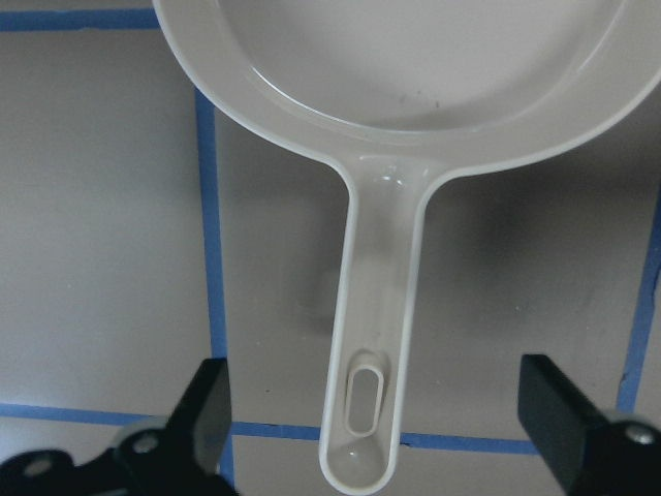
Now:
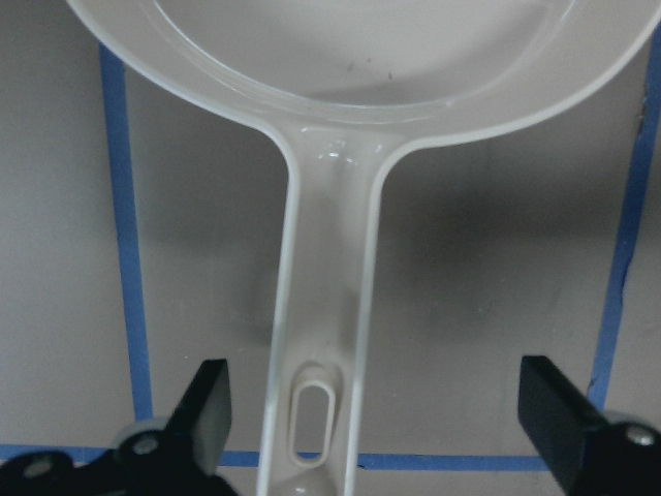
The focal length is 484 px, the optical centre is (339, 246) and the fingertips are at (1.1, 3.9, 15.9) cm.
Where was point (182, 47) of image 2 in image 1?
[257, 84]
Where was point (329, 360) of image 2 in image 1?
[379, 348]
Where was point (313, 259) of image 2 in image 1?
[366, 265]
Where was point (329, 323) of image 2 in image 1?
[380, 318]
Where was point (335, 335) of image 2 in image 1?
[384, 327]
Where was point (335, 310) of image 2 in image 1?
[384, 307]
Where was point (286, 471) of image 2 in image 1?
[342, 438]
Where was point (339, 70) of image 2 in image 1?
[393, 102]
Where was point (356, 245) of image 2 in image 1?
[404, 253]
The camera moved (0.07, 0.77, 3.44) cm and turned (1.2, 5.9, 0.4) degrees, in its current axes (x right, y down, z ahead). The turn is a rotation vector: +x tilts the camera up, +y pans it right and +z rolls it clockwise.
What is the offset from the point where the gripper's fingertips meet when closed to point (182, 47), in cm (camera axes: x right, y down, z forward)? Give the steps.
Same point in image 1: (257, 84)
Lens distortion: small
With the camera's turn undone = (257, 84) rotated by (-1.2, -5.9, -0.4) degrees = (204, 92)
Parallax in y = 92 - 47 = 45 px
Pixels from centre = 92 - 246 = -154 px
Depth = (focal length * move down - pixels from centre * move ahead) / parallax = (484 * 0.77 - (-154) * 3.44) / 45 = (372.68 - (-529.76)) / 45 = 902.44 / 45 = 20.1 cm
Right of the camera = (x - centre x) * depth / focal length = (182 - 339) * 20.1 / 484 = -6.5 cm
Down from the camera = (y - centre y) * depth / focal length = (47 - 246) * 20.1 / 484 = -8.3 cm
From the fingertips = (right, down, depth) - fingertips = (-6.5, -8.3, 20.1) - (1.1, 3.9, 15.9) = (-7.6, -12.2, 4.2) cm
Would closing now pinch that exact spot? no
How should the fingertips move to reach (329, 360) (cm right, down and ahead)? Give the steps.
Same point in image 1: (379, 348)
Lens distortion: small
With the camera's turn undone = (379, 348) rotated by (-1.2, -5.9, -0.4) degrees = (330, 358)
Parallax in y = 358 - 360 = -2 px, too small to triangulate
Depth: about 16.6 cm
Right of the camera = (x - centre x) * depth / focal length = (329 - 339) * 16.6 / 484 = -0.3 cm
Down from the camera = (y - centre y) * depth / focal length = (360 - 246) * 16.6 / 484 = 3.9 cm
From the fingertips = (right, down, depth) - fingertips = (-0.3, 3.9, 16.6) - (1.1, 3.9, 15.9) = (-1.4, 0.0, 0.7) cm
Would closing now pinch that exact spot? maybe
